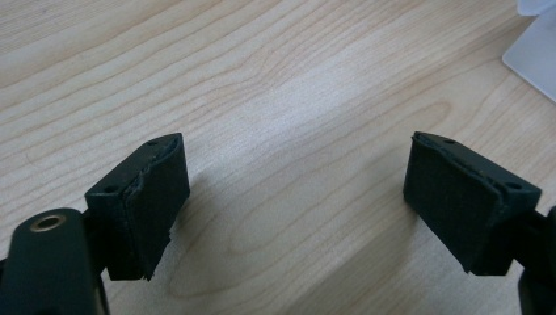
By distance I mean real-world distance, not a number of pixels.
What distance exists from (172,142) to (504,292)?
0.112m

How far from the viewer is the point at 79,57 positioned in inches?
4.89

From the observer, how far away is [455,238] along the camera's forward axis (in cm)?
7.2

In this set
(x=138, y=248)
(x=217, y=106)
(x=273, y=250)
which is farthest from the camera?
(x=217, y=106)

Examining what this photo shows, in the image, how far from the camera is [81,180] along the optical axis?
0.101 meters

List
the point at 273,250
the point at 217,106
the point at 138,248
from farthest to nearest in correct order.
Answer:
the point at 217,106 → the point at 273,250 → the point at 138,248

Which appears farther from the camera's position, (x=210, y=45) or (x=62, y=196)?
(x=210, y=45)

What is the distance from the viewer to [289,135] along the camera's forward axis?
0.360 feet

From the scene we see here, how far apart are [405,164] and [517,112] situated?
0.056 metres

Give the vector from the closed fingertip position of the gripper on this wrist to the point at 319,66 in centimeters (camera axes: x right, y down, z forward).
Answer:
(0.8, -4.6, 1.2)

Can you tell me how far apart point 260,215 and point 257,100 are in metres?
0.047

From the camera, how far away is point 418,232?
0.095 meters

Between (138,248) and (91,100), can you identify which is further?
(91,100)

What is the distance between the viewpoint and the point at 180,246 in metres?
0.092

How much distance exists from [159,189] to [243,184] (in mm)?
34

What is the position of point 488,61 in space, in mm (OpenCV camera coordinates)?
(96, -43, 127)

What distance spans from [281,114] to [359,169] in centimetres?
3.7

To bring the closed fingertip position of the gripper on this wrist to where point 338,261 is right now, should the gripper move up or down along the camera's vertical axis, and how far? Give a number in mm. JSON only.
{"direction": "down", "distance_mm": 27}

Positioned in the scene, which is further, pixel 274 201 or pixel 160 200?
pixel 274 201

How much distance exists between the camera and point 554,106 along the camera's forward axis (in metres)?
0.117

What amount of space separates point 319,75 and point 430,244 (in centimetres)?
7.7

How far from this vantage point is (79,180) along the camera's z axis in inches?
3.97

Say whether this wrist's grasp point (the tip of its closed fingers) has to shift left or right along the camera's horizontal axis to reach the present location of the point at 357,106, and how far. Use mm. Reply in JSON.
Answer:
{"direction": "right", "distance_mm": 22}

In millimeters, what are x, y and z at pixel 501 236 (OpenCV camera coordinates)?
(50, 18, 63)

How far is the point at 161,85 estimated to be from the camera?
11.9cm

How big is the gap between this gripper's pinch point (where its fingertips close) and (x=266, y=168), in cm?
1.7

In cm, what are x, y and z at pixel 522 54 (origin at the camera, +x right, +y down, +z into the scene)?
(10.4, -4.3, 11.9)
